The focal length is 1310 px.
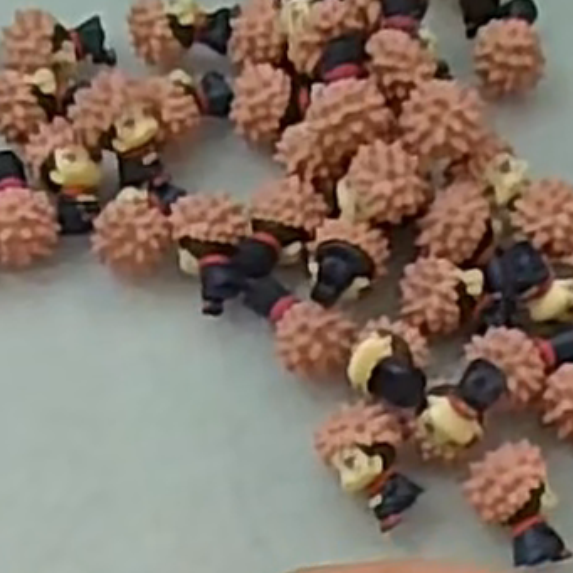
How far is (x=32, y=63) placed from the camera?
37.2cm

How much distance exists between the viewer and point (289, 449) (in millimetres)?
330

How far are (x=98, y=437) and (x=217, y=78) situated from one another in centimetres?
11.0

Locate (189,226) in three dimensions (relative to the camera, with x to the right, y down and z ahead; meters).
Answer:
(-0.026, -0.016, 0.345)

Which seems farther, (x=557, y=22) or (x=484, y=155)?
(x=557, y=22)

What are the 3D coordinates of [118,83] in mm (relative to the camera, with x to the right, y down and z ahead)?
(-44, -53, 349)

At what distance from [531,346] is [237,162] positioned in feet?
0.342

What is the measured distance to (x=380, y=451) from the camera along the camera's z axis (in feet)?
1.028

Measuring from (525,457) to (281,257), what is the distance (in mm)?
85

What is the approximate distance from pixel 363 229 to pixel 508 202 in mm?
39

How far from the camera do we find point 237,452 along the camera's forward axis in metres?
0.331

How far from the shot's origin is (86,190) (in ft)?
1.169

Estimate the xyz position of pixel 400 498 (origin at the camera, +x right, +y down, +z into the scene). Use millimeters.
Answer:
(28, 51, 314)

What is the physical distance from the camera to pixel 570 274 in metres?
0.330

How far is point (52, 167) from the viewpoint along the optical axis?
1.163ft

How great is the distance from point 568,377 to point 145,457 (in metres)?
0.108

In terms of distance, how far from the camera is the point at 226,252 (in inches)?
13.51

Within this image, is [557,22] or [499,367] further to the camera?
[557,22]

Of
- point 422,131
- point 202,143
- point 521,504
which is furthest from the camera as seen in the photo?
point 202,143

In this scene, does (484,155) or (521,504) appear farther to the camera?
(484,155)

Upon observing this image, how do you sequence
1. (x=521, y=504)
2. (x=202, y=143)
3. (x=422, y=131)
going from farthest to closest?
1. (x=202, y=143)
2. (x=422, y=131)
3. (x=521, y=504)

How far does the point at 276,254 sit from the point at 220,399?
0.134 feet

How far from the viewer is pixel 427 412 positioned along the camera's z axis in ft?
1.029
